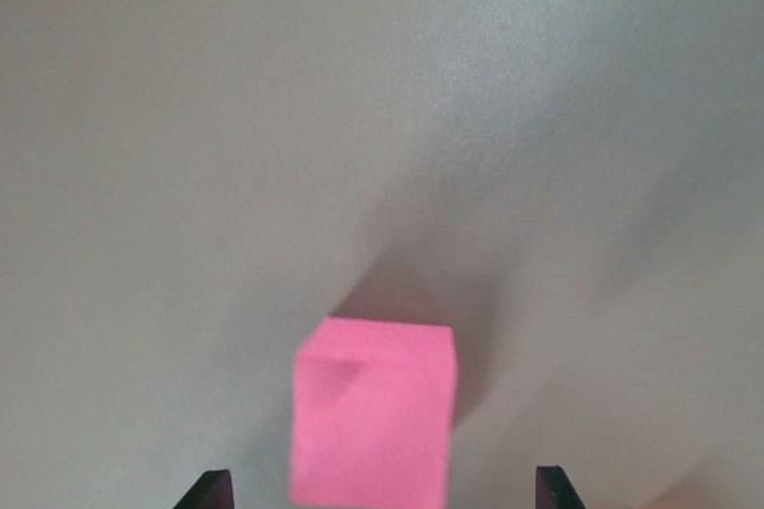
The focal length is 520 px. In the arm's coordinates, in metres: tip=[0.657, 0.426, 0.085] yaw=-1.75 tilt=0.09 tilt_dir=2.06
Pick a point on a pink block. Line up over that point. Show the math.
Pink block: pixel (376, 382)
Going straight down, the gripper lands at: (393, 442)
Gap right in the image ≈ -0.005 m
Gap up in the image ≈ 0.023 m
Image right, in the arm's axes = (cos(yaw), sin(yaw)) = (cos(-1.75), sin(-1.75)) = (-0.178, -0.984)
Image up, in the arm's axes = (-sin(yaw), cos(yaw)) = (0.984, -0.178)
Move = gap right * image right + gap up * image up = -0.005 * (-0.178, -0.984) + 0.023 * (0.984, -0.178) = (0.024, 0.001) m
New position = tip + move = (0.657, 0.426) + (0.024, 0.001) = (0.681, 0.427) m
Length of the move = sqrt(0.024^2 + 0.001^2) = 0.024 m
Lined up before the move (within 0.02 m)? 0.024 >= 0.02, so no
